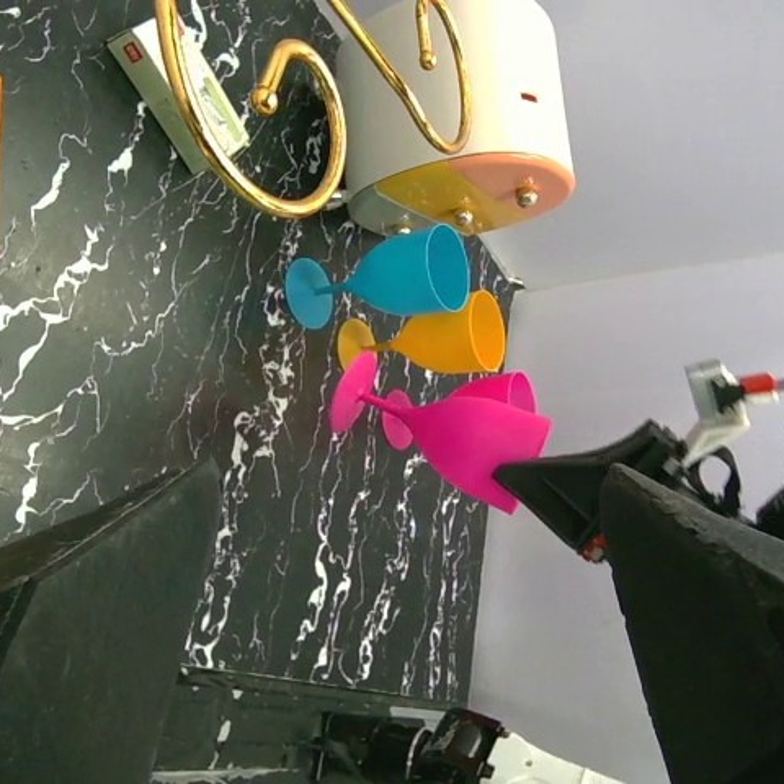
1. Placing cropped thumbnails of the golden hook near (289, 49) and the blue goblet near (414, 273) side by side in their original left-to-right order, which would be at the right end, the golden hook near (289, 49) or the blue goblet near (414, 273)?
The blue goblet.
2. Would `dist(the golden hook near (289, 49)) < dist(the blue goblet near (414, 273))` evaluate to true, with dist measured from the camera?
Yes.
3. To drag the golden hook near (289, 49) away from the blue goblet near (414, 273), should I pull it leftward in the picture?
Yes.
